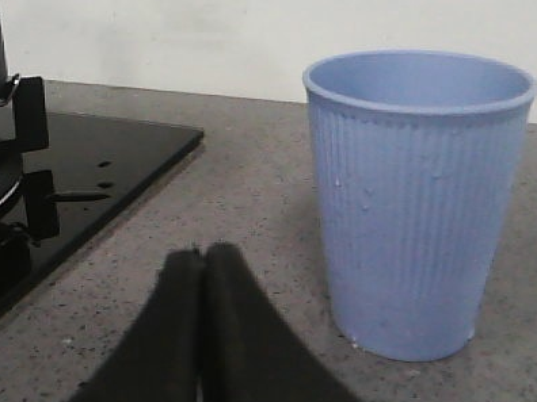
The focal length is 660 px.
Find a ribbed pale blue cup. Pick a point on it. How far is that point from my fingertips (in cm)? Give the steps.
Where the fingertips would meet: pixel (212, 295), depth ≈ 11.7 cm
Ribbed pale blue cup: pixel (418, 130), depth ≈ 21.1 cm
Forward = object depth - fingertip depth = 21.1 - 11.7 = 9.4 cm
Right of the fingertips ≈ 6.6 cm
Down from the fingertips ≈ -2.7 cm
Distance = √(forward² + right² + down²) = √(9.4² + 6.6² + (-2.7)²) = 11.8 cm
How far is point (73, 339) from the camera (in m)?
0.278
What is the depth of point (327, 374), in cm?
7.6
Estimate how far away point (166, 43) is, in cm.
60.7
